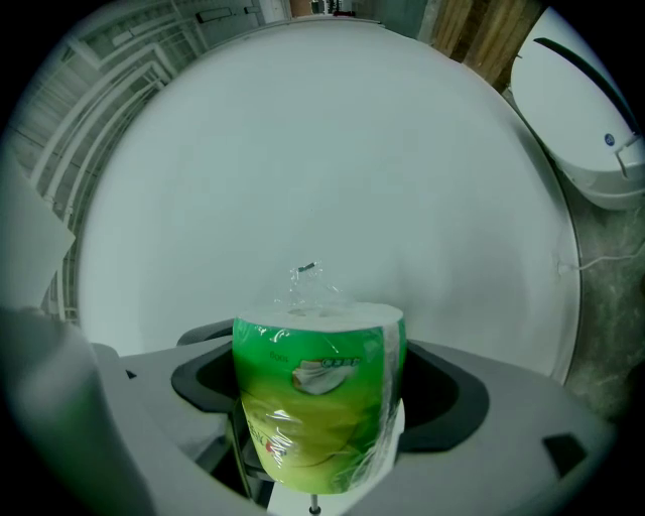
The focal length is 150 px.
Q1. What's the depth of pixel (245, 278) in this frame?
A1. approx. 16.3 centimeters

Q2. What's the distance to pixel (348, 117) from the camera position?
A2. approx. 18.6 centimeters

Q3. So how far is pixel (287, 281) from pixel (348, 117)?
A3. approx. 25.8 centimeters

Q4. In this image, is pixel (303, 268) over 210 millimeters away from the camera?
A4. no

